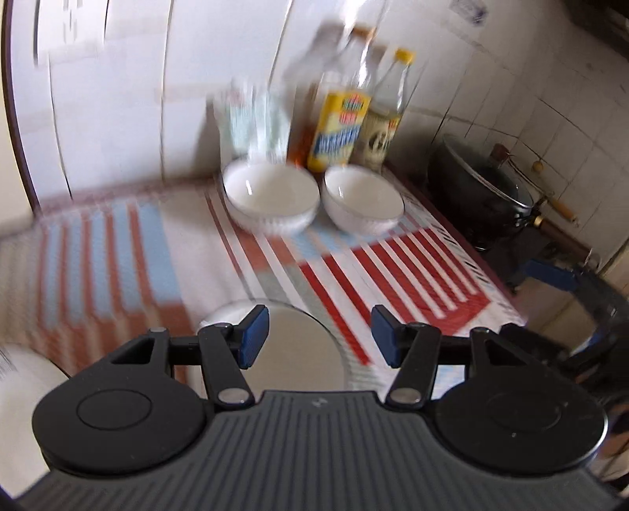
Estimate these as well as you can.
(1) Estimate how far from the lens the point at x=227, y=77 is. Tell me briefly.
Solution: Roughly 32.2 cm.
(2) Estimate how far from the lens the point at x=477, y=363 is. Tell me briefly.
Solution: Roughly 6.9 cm.
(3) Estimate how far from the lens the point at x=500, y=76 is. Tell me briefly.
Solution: Roughly 58.4 cm.
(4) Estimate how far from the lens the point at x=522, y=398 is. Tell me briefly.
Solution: Roughly 5.1 cm.
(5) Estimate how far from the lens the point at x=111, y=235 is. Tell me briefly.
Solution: Roughly 28.6 cm.
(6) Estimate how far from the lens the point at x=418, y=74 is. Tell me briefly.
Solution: Roughly 47.1 cm.
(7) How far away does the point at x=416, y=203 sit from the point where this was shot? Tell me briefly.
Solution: About 52.4 cm.
